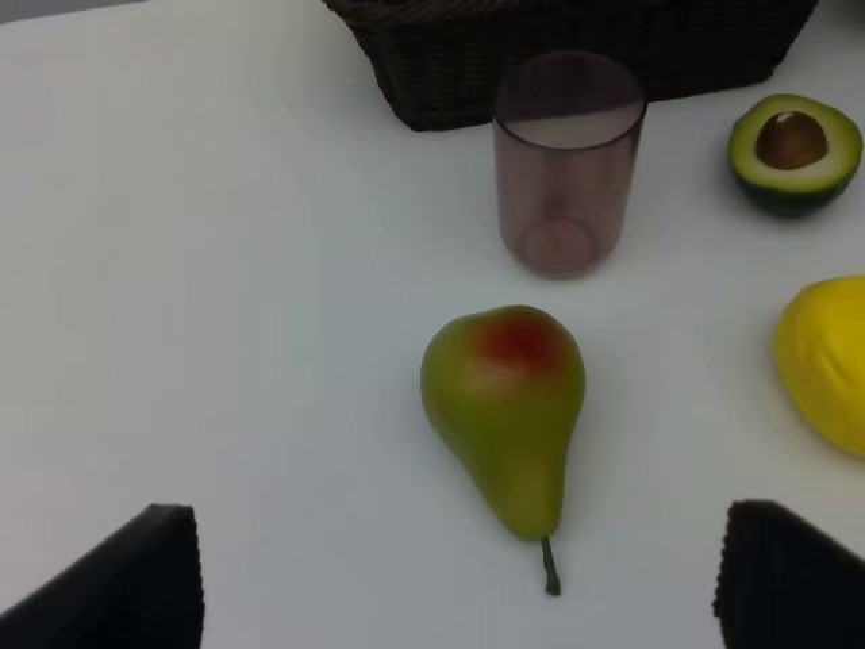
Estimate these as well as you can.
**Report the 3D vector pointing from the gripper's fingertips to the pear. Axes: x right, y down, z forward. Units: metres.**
(0.022, 0.001, 0.209)

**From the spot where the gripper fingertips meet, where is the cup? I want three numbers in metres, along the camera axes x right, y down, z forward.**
(0.051, -0.102, 0.231)

